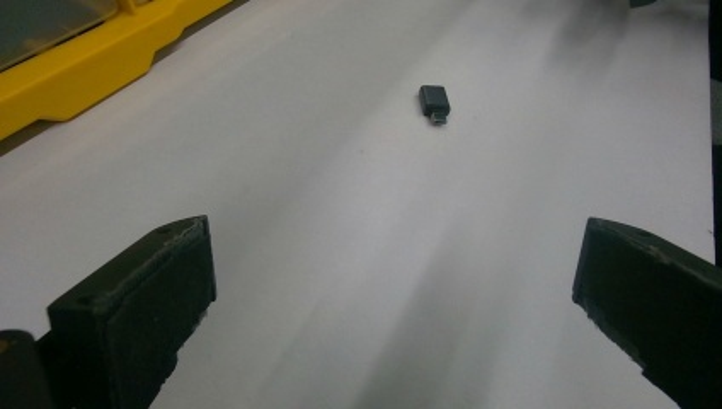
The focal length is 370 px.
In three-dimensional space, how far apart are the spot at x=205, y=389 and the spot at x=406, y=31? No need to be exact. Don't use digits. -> twenty-four centimetres
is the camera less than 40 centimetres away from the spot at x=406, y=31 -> yes
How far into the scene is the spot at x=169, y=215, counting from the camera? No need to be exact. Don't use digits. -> sixteen centimetres
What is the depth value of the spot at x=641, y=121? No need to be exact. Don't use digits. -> twenty-three centimetres
